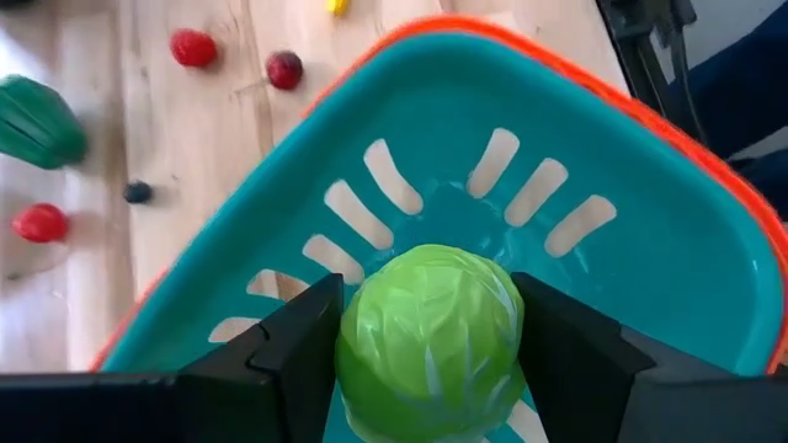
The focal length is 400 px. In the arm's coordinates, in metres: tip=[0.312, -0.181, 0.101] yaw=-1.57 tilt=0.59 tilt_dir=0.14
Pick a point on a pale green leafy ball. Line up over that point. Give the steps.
Pale green leafy ball: pixel (429, 339)
Going straight down, the gripper lands at: (433, 294)
Gap right in the picture ≈ -0.001 m
Gap up in the picture ≈ -0.010 m
Picture right, in the arm's axes = (cos(yaw), sin(yaw)) = (cos(-1.57), sin(-1.57)) = (0.001, -1.000)
Picture up, in the arm's axes = (-sin(yaw), cos(yaw)) = (1.000, 0.001)
Move = gap right × picture right + gap up × picture up = -0.001 × (0.001, -1.000) + (-0.010) × (1.000, 0.001) = (-0.010, 0.001) m
Target = tip + move = (0.312, -0.181) + (-0.010, 0.001) = (0.302, -0.180) m
Length of the move = √((-0.010)² + 0.001²) = 0.010 m
Lined up to begin with (within 0.02 m)? 0.010 < 0.02, so yes
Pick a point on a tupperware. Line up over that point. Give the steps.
Tupperware: pixel (640, 283)
Going straight down, the gripper lands at: (433, 294)
Gap right in the picture ≈ 0.094 m
Gap up in the picture ≈ 0.009 m
Picture right, in the arm's axes = (cos(yaw), sin(yaw)) = (cos(-1.57), sin(-1.57)) = (0.001, -1.000)
Picture up, in the arm's axes = (-sin(yaw), cos(yaw)) = (1.000, 0.001)
Move = gap right × picture right + gap up × picture up = 0.094 × (0.001, -1.000) + 0.009 × (1.000, 0.001) = (0.009, -0.094) m
Target = tip + move = (0.312, -0.181) + (0.009, -0.094) = (0.321, -0.275) m
Length of the move = √(0.009² + (-0.094)²) = 0.094 m
Lined up to begin with (within 0.02 m)? 0.094 ≥ 0.02, so no
